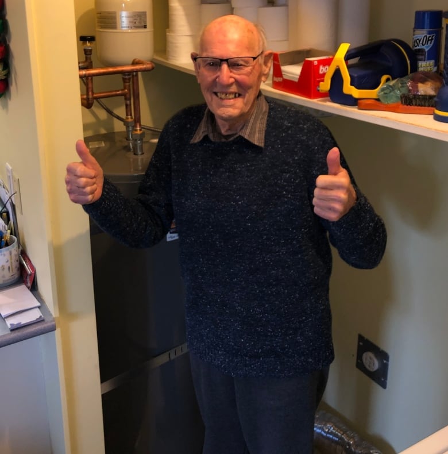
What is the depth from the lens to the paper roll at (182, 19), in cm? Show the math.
Opposite edges: (184, 0), (184, 35)
Physical size across the line of sight ≈ 10.2 cm
Apparent size = 35 - 0 = 35 px
Focal length ≈ 570 px
Distance = focal length × physical size / apparent size = 570 × 10.2 / 35 = 166.1 cm
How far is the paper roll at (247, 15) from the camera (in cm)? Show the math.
Opposite edges: (233, 13), (257, 14)
Physical size across the line of sight ≈ 6.6 cm
Apparent size = √((257 - 233)² + (14 - 13)²) = 24 px
Distance = focal length × physical size / apparent size = 570 × 6.6 / 24 = 156.8 cm
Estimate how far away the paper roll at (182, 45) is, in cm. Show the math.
Opposite edges: (167, 29), (190, 63)
Physical size across the line of sight ≈ 12.1 cm
Apparent size = √((190 - 167)² + (63 - 29)²) = 41 px
Distance = focal length × physical size / apparent size = 570 × 12.1 / 41 = 168.2 cm
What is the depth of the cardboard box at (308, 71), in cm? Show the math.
Opposite edges: (272, 58), (333, 58)
Physical size across the line of sight ≈ 13.7 cm
Apparent size = 333 - 272 = 61 px
Distance = focal length × physical size / apparent size = 570 × 13.7 / 61 = 128.0 cm
